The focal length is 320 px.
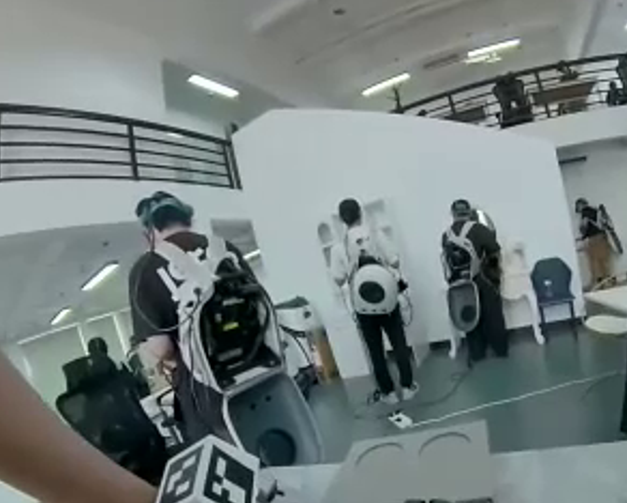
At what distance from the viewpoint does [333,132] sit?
4140 mm

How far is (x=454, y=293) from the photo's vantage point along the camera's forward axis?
106.22 inches

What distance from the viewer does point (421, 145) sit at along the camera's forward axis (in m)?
3.625

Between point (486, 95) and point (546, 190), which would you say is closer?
point (546, 190)

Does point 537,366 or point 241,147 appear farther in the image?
point 241,147

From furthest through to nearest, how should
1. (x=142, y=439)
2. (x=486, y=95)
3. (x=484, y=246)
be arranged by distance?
(x=486, y=95)
(x=484, y=246)
(x=142, y=439)

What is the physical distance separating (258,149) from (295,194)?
906mm

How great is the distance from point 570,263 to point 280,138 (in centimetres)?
388.9

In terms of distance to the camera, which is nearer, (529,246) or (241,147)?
(529,246)

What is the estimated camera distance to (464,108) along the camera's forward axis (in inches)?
202.04

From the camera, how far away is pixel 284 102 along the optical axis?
6587 mm

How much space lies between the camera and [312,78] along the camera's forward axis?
7.490m

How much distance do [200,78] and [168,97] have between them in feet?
2.508

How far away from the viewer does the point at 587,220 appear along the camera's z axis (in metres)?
3.830

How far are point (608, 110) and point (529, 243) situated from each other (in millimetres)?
2985

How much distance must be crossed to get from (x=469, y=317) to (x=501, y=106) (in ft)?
13.575

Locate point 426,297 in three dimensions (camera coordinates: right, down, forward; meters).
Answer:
(1.275, 0.503, 3.564)

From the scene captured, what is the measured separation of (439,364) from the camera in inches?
119.21

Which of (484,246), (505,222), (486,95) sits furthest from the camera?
(486,95)

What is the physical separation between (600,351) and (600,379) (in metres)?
0.569

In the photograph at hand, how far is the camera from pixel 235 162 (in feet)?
16.792

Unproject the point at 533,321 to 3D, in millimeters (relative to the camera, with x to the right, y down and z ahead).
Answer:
(2210, 633, 2731)

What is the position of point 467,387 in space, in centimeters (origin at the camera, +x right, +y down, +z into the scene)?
(120.6, 108.4, 224.3)
